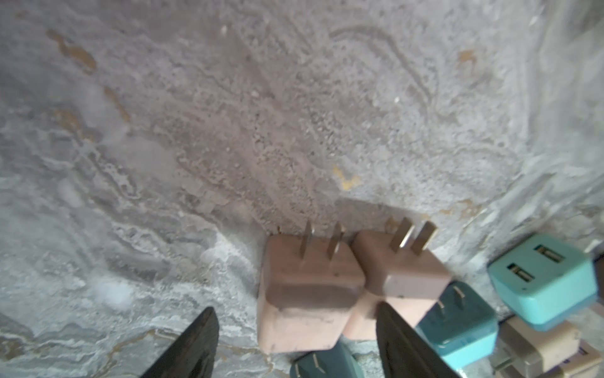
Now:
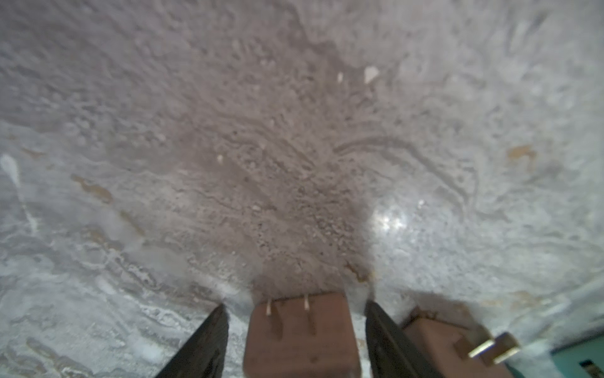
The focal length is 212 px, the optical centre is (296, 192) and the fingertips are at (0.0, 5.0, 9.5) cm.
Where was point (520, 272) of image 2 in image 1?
[466, 178]
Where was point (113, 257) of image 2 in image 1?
[86, 152]
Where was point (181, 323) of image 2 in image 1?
[159, 248]
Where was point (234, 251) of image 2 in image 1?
[228, 147]
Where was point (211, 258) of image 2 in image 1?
[204, 155]
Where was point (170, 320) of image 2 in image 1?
[148, 243]
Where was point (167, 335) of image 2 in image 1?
[141, 266]
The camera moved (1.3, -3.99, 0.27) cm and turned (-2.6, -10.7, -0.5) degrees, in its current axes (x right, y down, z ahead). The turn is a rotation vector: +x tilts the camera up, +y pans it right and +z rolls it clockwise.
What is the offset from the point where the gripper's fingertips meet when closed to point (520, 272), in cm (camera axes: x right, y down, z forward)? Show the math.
Match in image 1: (466, 178)
Lens distortion: small
Without the rotation = (466, 178) rotated by (2.6, 10.7, 0.5) degrees = (545, 166)
Shift in y = 166 - 272 = -106 px
Pixels from centre = 166 - 192 = -26 px
Depth = (focal length * move down - pixels from centre * move ahead) / shift = (212 * (-3.99) - (-26) * 0.27) / (-106) = (-845.88 - (-7.02)) / (-106) = -838.86 / (-106) = 7.9 cm
Right of the camera ~ 8.4 cm
Down from the camera ~ 2.8 cm
Offset = (right, down, depth) - fingertips = (8.4, 2.8, 7.9) - (0.0, 5.0, 9.5) = (8.4, -2.2, -1.6) cm
Is that point where the fingertips would close? no
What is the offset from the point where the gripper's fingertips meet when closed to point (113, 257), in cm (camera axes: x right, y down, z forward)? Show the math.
Match in image 1: (86, 152)
Lens distortion: small
Without the rotation = (86, 152) rotated by (2.6, 10.7, 0.5) degrees = (152, 147)
Shift in y = 147 - 257 = -110 px
Pixels from centre = 147 - 192 = -45 px
Depth = (focal length * move down - pixels from centre * move ahead) / shift = (212 * (-3.99) - (-45) * 0.27) / (-110) = (-845.88 - (-12.15)) / (-110) = -833.73 / (-110) = 7.6 cm
Right of the camera = (x - centre x) * depth / focal length = (113 - 296) * 7.6 / 212 = -6.6 cm
Down from the camera = (y - centre y) * depth / focal length = (257 - 192) * 7.6 / 212 = 2.3 cm
Offset = (right, down, depth) - fingertips = (-6.6, 2.3, 7.6) - (0.0, 5.0, 9.5) = (-6.6, -2.7, -1.9) cm
Is that point where the fingertips would close? no
